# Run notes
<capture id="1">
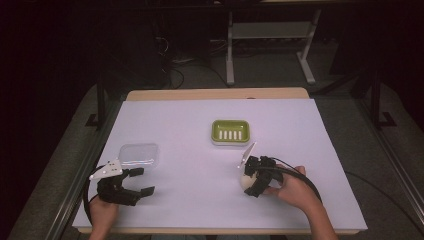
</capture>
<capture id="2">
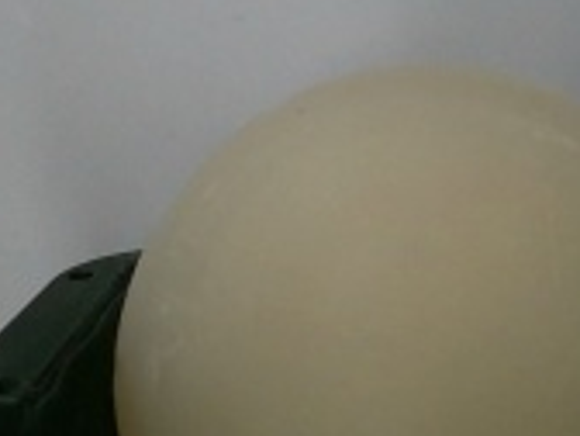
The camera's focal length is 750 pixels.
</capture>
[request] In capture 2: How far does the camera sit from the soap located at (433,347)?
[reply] 0.058m
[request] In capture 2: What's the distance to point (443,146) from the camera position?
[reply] 0.063m
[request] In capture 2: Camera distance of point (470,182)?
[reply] 0.061m
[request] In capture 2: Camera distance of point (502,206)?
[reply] 0.060m
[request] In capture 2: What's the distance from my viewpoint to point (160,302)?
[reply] 0.066m
